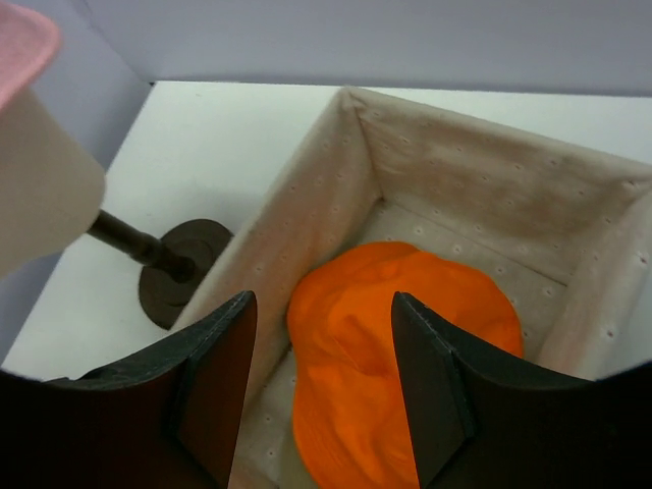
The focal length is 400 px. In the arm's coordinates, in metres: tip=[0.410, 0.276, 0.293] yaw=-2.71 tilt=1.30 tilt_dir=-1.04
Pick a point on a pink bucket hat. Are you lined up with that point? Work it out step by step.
Pink bucket hat: pixel (31, 38)
Where the gripper would land if it went straight down: (417, 373)
Gap right in the picture ≈ -0.182 m
Gap up in the picture ≈ 0.176 m
Picture right, in the arm's axes = (cos(yaw), sin(yaw)) = (cos(-2.71), sin(-2.71)) = (-0.908, -0.418)
Picture up, in the arm's axes = (-sin(yaw), cos(yaw)) = (0.418, -0.908)
Move = gap right · picture right + gap up · picture up = -0.182 · (-0.908, -0.418) + 0.176 · (0.418, -0.908) = (0.239, -0.084) m
Target = tip + move = (0.410, 0.276) + (0.239, -0.084) = (0.649, 0.192) m
Distance to move = √(0.239² + (-0.084)²) = 0.253 m
Lined up (within 0.02 m)? 0.253 ≥ 0.02, so no
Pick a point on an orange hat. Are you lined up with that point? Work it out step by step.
Orange hat: pixel (351, 433)
Where the gripper would land if it went straight down: (417, 373)
Gap right in the picture ≈ -0.042 m
Gap up in the picture ≈ -0.052 m
Picture right, in the arm's axes = (cos(yaw), sin(yaw)) = (cos(-2.71), sin(-2.71)) = (-0.908, -0.418)
Picture up, in the arm's axes = (-sin(yaw), cos(yaw)) = (0.418, -0.908)
Move = gap right · picture right + gap up · picture up = -0.042 · (-0.908, -0.418) + (-0.052) · (0.418, -0.908) = (0.016, 0.065) m
Target = tip + move = (0.410, 0.276) + (0.016, 0.065) = (0.426, 0.341) m
Distance to move = √(0.016² + 0.065²) = 0.067 m
Lined up (within 0.02 m)? 0.067 ≥ 0.02, so no
